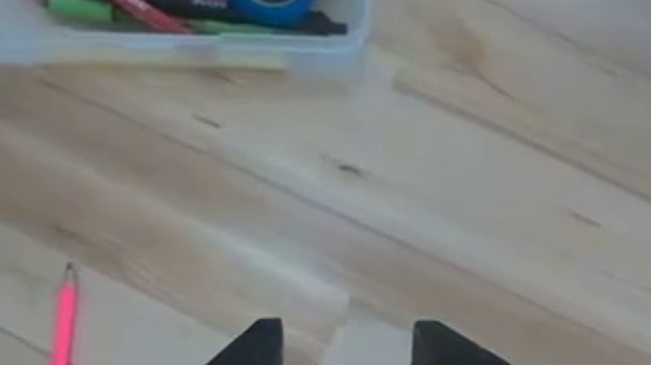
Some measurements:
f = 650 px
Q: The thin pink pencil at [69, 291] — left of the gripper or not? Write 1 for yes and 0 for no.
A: 1
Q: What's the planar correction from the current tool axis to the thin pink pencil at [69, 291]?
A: left: 11.4 centimetres, down: 8.0 centimetres
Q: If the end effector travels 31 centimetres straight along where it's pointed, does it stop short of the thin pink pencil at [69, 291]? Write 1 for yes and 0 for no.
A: 0
